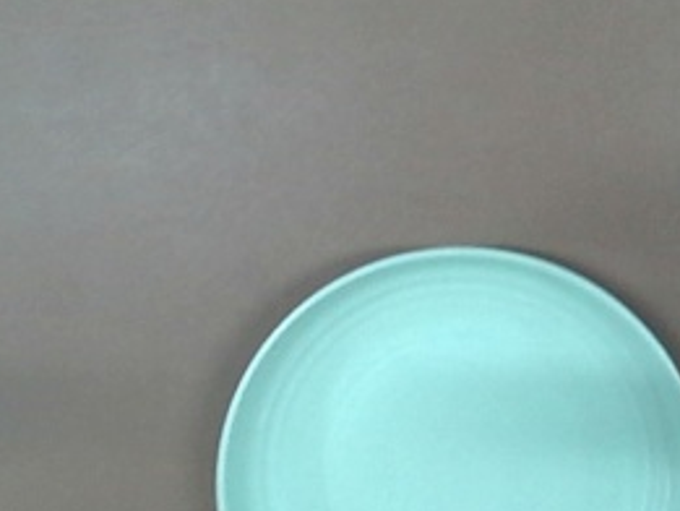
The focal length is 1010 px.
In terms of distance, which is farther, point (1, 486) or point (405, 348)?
point (1, 486)

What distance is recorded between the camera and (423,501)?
1.410 ft

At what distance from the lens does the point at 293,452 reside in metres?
0.432

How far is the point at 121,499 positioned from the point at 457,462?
0.487 feet

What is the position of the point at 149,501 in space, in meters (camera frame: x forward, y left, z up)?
(0.449, 0.082, -0.108)

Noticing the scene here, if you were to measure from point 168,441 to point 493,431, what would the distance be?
14.1cm

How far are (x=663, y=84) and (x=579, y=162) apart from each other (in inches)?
1.84

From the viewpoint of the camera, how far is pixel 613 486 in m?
0.418

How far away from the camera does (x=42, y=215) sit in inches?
17.48

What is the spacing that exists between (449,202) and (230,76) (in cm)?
10.5

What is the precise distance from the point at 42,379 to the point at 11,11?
0.156 metres

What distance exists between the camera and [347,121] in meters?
0.424

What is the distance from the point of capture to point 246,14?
42.6cm

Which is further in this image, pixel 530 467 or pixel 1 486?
pixel 1 486

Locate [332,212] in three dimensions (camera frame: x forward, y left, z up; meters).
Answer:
(0.428, 0.002, 0.018)

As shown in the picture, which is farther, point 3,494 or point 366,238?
point 3,494

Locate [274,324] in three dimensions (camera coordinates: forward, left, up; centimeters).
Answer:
(43.5, 2.7, -3.0)

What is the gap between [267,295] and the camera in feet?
1.426

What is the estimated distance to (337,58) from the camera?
0.423m

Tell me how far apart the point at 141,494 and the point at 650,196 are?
0.832ft

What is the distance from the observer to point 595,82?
41.0 cm
